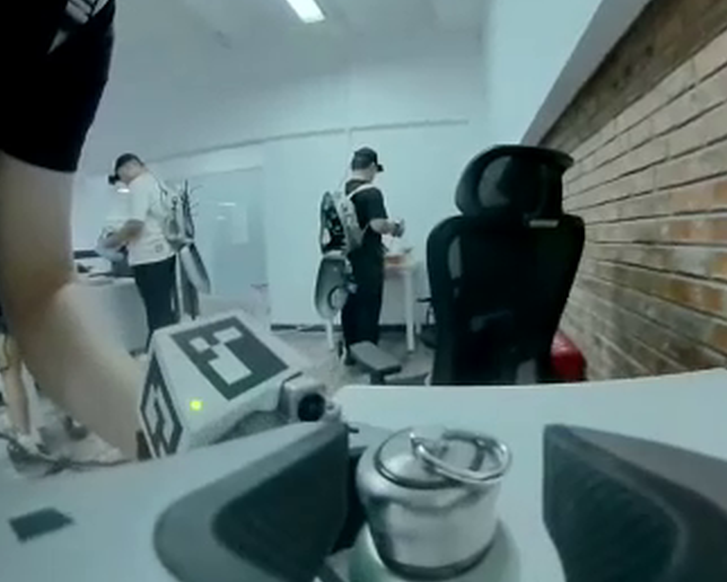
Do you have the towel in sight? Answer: Nope
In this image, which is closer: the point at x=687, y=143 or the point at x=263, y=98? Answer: point at x=687, y=143
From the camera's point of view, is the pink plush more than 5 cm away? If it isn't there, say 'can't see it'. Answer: can't see it
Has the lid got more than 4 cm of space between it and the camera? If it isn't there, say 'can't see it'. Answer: Yep
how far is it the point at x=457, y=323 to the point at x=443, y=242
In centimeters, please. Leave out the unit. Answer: 19
